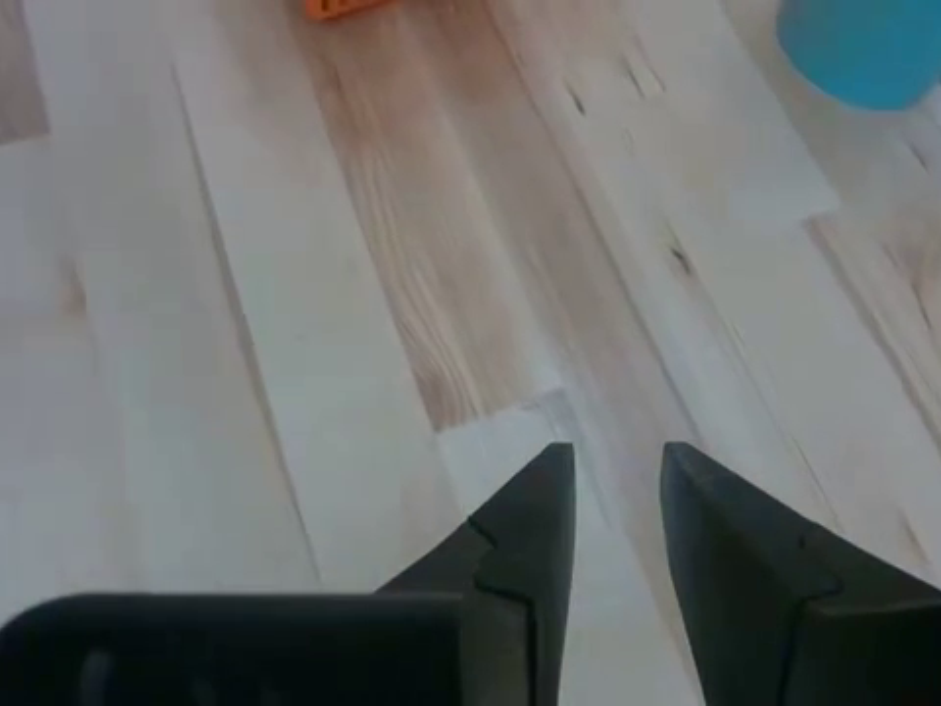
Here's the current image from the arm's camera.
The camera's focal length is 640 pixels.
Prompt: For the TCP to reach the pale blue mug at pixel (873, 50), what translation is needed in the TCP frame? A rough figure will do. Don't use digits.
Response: One hundred seven millimetres right, eighty millimetres up, one hundred sixty-eight millimetres forward.

